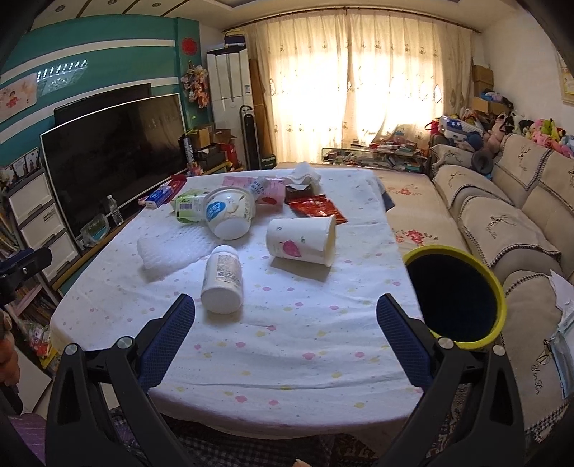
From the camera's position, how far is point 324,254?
27.2cm

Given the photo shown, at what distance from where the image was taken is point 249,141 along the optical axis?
8.134ft

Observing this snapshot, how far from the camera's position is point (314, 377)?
0.576 feet

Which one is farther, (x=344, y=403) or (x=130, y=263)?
(x=130, y=263)

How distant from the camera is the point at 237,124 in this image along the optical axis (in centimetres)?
243.8

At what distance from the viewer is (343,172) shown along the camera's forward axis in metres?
0.546

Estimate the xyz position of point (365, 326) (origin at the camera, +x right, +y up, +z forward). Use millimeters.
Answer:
(86, -98, 213)

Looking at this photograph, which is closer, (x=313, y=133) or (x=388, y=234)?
(x=388, y=234)

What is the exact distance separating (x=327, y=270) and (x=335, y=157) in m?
2.600

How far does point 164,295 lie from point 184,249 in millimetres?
93

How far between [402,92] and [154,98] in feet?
9.078

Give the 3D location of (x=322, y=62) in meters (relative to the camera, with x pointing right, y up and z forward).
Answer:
(0.476, 2.194, 2.149)

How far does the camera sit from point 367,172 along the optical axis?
531 millimetres

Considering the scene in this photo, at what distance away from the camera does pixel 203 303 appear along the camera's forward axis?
0.236 metres

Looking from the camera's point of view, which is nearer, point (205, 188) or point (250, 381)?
point (250, 381)

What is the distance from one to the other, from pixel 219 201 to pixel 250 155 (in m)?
2.440

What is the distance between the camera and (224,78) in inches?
84.48
